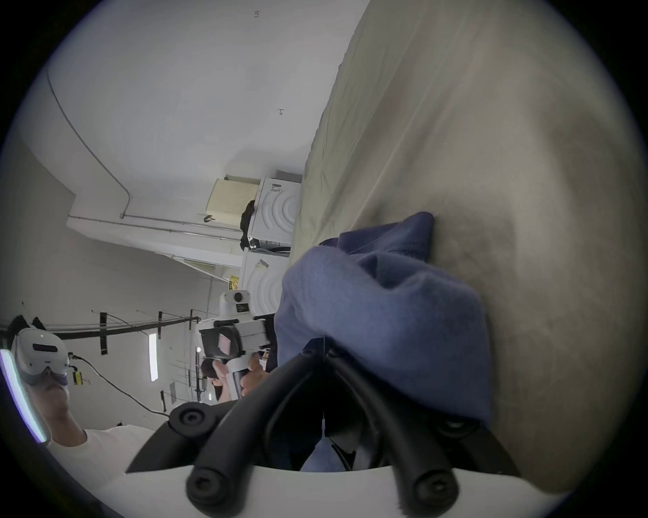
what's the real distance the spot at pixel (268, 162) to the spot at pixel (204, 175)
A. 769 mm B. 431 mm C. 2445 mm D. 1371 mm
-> A
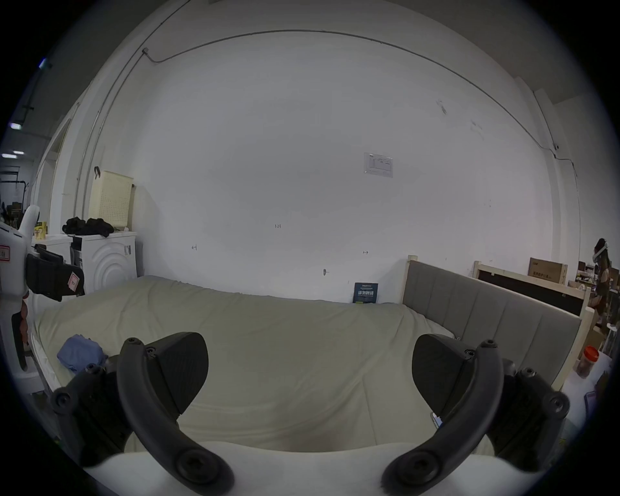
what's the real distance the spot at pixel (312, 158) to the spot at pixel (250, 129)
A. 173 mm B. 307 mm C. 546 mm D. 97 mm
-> C
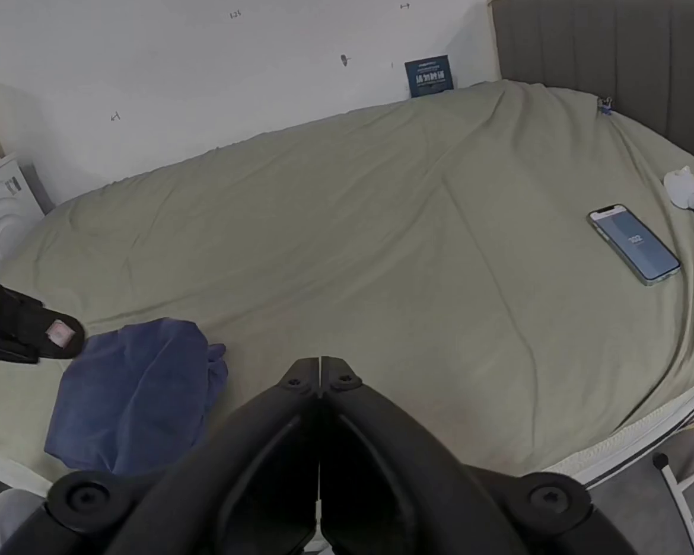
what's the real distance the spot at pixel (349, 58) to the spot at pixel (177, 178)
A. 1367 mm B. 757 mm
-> B
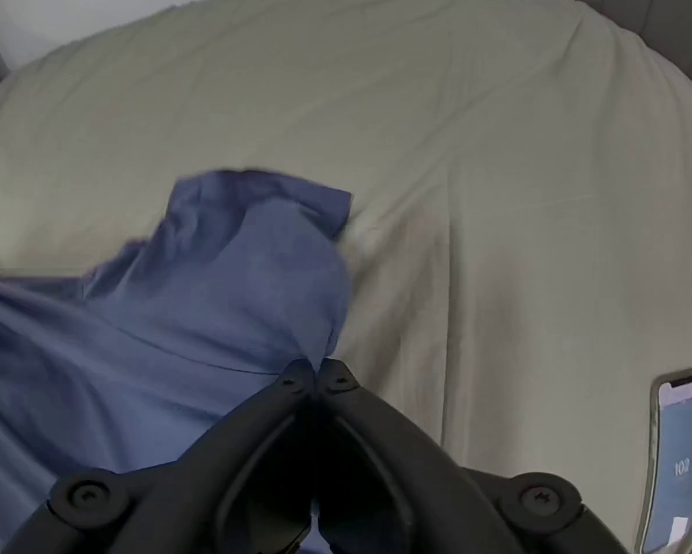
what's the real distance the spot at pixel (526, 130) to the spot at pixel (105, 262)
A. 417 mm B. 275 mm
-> A
